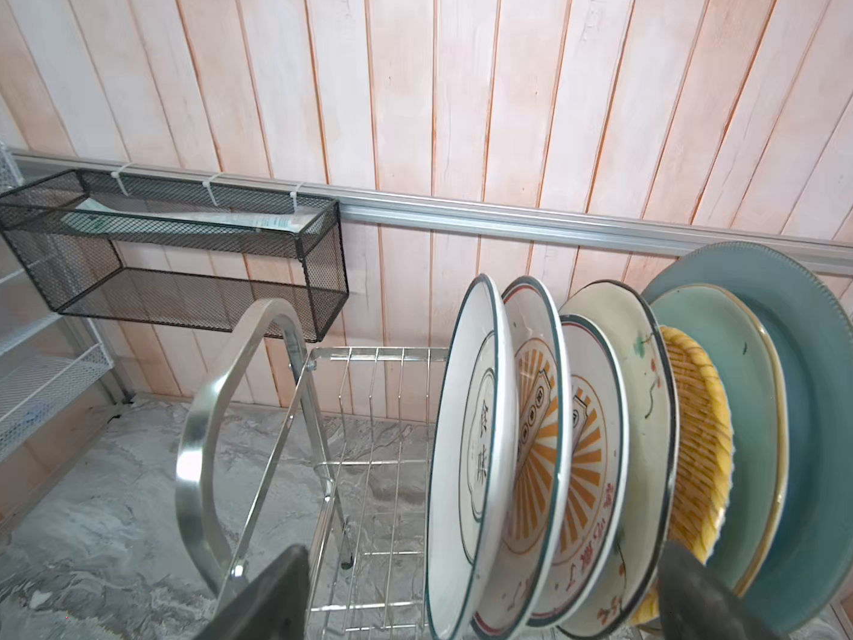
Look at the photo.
If I flick the yellow woven plate located at (705, 413) sideways toward whichever left-or-right border of the image is farthest, does it go right or left?

left

If only the right half of the picture were blacked out, would the grey-blue plate located at (801, 315) be mostly blacked out too?

yes

